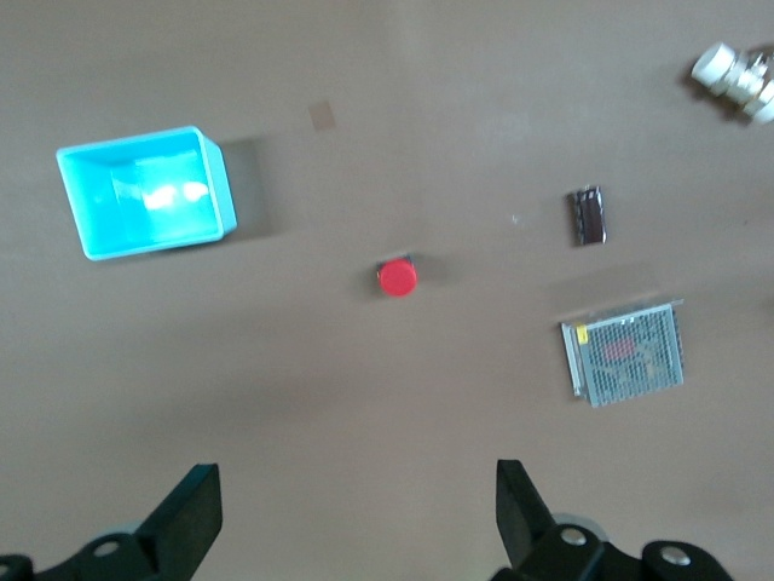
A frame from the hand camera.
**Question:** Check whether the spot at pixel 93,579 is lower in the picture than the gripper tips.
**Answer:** Yes.

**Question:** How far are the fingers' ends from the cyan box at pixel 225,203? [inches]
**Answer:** My estimate: 16.2 in.

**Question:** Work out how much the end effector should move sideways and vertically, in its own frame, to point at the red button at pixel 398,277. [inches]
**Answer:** Aligning the claw with the red button at pixel 398,277 in gripper coordinates takes 0.7 in right and 2.1 in up.

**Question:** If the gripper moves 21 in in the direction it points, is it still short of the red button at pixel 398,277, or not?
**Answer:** no

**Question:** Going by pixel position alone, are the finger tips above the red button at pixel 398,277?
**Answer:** No.

